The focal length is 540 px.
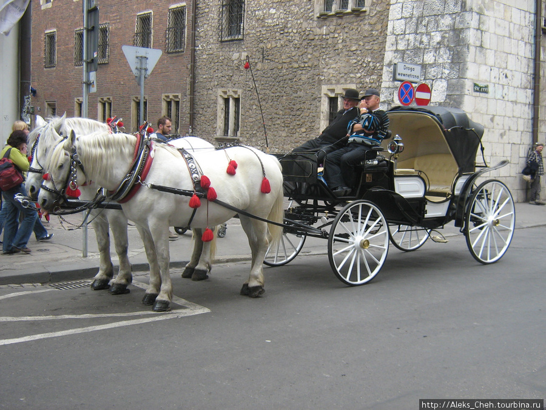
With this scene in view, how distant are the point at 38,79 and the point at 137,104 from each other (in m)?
10.1

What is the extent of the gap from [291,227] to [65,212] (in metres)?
2.43

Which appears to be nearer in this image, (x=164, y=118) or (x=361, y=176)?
(x=361, y=176)

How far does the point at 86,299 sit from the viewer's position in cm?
551

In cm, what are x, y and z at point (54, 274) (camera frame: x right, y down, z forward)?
(-255, 82, 635)

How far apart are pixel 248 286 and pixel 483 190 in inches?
151

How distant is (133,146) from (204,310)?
168 centimetres

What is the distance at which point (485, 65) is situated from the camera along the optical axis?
1448 cm

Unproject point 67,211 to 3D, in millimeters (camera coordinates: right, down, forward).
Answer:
(-1909, 62, 5055)

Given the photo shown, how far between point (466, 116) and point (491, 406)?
5451 mm

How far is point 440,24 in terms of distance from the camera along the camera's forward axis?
46.7 feet

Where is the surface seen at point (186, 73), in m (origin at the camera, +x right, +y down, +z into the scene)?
(-3.46, -5.24, 21.75)

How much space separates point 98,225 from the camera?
5.81m

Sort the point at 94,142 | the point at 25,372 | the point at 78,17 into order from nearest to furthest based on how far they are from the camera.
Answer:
the point at 25,372
the point at 94,142
the point at 78,17

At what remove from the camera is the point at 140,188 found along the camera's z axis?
4.95m

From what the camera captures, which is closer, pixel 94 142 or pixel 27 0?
pixel 94 142

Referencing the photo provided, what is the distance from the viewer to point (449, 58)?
14125 mm

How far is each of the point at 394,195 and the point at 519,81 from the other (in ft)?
37.3

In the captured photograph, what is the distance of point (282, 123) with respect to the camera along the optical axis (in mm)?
18344

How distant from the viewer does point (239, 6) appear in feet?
65.2

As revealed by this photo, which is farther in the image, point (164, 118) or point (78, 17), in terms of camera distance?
point (78, 17)

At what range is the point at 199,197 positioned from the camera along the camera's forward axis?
17.0 feet

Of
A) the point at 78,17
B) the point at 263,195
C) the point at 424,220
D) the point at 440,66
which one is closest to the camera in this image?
the point at 263,195
